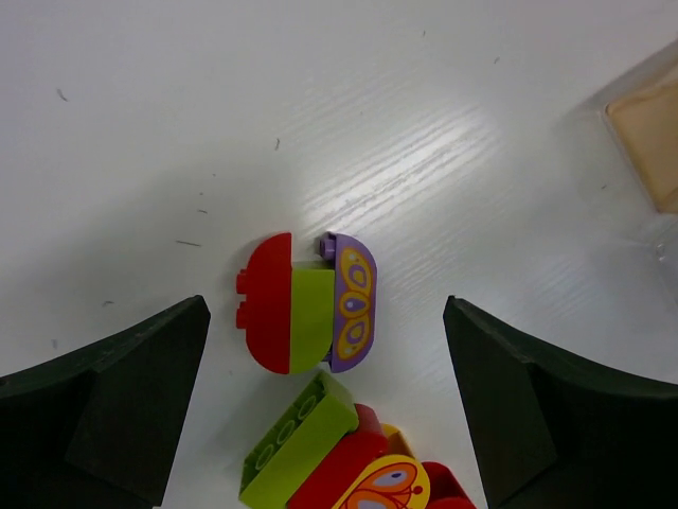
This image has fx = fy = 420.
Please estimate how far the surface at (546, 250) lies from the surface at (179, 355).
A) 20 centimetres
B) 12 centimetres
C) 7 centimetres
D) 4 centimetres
A

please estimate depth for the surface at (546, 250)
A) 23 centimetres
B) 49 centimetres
A

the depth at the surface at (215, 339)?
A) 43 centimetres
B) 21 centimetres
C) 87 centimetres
B

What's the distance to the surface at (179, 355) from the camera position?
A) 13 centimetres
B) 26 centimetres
A

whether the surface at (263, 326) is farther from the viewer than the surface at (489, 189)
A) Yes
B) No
B

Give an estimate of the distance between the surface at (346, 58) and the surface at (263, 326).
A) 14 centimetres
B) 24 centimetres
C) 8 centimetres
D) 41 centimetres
A

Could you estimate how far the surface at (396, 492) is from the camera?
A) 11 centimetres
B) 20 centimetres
B

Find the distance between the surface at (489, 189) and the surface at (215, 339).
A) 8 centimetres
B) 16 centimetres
B

